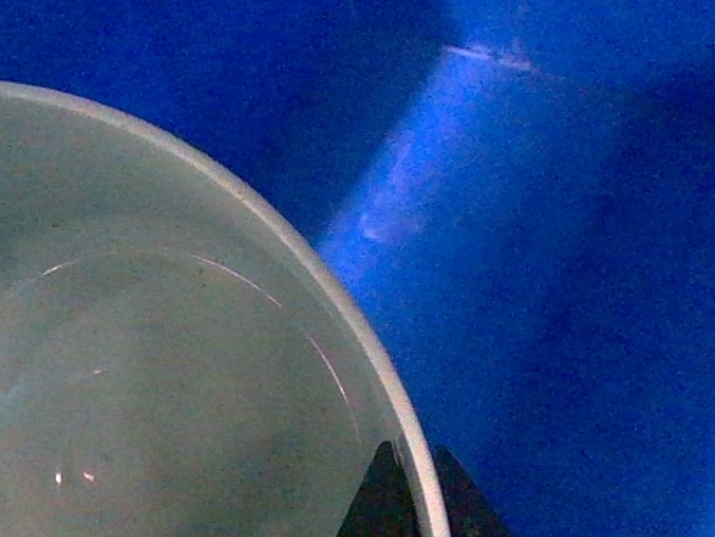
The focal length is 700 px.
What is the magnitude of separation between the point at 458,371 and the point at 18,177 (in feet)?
0.630

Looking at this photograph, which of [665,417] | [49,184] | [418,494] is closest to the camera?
[418,494]

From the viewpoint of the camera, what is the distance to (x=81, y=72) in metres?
0.215

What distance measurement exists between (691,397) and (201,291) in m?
0.206

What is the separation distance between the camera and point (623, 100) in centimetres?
32.4

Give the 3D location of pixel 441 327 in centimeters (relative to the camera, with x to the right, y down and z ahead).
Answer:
(3.3, 2.4, 27.4)

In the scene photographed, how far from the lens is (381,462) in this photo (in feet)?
0.280

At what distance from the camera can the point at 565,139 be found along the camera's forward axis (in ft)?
1.039

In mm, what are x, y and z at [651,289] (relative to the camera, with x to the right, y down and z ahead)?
(116, 8, 277)

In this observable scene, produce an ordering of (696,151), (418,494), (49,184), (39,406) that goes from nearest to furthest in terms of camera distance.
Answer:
(418,494) < (49,184) < (39,406) < (696,151)

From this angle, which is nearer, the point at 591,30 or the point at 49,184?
the point at 49,184

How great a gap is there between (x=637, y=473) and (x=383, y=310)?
0.110 m

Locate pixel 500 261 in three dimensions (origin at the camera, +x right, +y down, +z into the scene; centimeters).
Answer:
(5.9, -0.3, 28.7)

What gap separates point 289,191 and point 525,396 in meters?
0.135

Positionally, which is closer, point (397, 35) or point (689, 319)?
point (689, 319)

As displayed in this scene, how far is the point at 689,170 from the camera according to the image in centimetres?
30.3

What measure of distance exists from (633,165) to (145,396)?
0.826ft

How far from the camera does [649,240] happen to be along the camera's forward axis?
28.8cm

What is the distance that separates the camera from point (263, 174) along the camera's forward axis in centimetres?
31.8

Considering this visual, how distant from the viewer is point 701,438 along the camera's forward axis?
245 mm

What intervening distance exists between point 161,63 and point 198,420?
6.65 inches

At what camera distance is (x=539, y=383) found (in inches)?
10.21

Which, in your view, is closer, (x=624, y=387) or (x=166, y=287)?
(x=166, y=287)
